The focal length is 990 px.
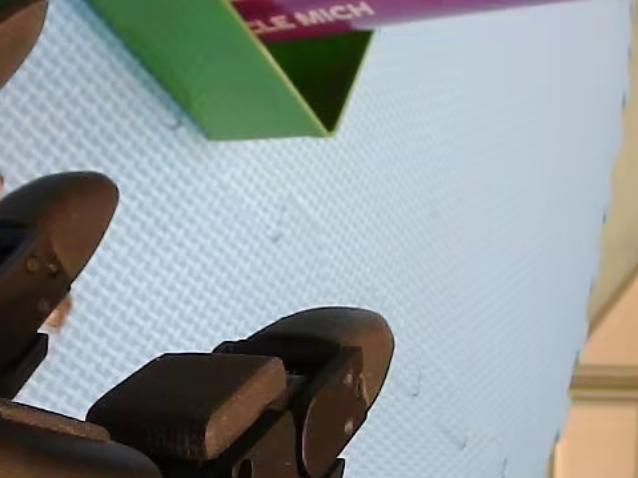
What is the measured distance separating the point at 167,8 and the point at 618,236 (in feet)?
3.825

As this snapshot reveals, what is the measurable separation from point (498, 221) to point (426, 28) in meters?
0.096

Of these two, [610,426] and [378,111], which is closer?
[378,111]

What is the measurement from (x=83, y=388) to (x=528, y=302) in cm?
25.8

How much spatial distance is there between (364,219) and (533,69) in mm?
163

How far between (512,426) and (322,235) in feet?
0.565

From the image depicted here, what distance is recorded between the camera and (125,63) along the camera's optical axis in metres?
0.250

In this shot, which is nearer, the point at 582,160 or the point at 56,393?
the point at 56,393

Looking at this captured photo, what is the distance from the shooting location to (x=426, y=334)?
0.370m

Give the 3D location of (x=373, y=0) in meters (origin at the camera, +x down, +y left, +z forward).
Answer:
(-0.054, -0.013, 0.214)

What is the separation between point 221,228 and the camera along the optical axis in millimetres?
279

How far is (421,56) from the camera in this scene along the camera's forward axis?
0.367 meters

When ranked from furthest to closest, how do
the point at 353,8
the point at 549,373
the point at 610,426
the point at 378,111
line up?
the point at 610,426 > the point at 549,373 > the point at 378,111 > the point at 353,8

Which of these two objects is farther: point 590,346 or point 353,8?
point 590,346

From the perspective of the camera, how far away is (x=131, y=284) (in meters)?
0.252

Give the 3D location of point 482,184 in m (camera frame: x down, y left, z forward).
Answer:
(-0.023, -0.070, 0.405)

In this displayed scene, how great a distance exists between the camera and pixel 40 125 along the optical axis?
0.228 metres

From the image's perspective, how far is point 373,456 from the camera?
343 mm

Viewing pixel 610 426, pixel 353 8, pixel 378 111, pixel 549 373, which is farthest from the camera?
pixel 610 426

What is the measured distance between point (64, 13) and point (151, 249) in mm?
68

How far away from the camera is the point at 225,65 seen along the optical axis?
241mm

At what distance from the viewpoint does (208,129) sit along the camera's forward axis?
0.885ft

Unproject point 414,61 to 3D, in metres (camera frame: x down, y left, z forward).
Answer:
(-0.068, -0.037, 0.363)
